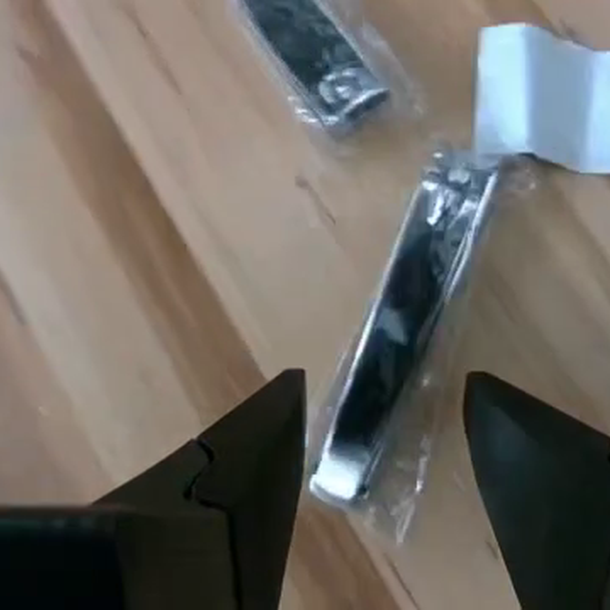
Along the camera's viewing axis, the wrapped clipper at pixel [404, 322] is 11.5 centimeters out.
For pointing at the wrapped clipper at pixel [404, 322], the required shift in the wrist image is up.
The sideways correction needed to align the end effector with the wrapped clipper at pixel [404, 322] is 0.3 centimeters right.
